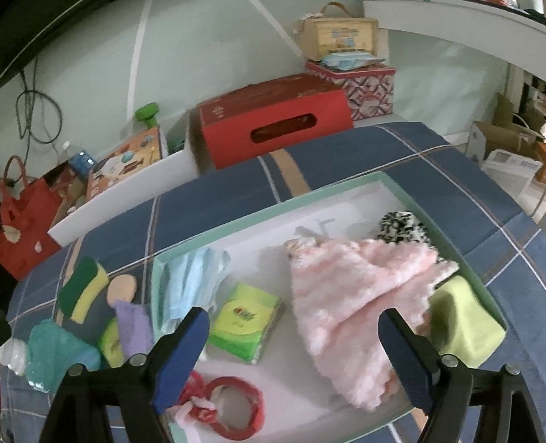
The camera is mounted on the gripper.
range to the spot at pixel (377, 247) - 19.4 cm
the white bin at (127, 196) camera depth - 43.9 cm
the purple cloth z distance from camera - 19.6 cm
red box visible - yes
can see the pink fluffy cloth - yes
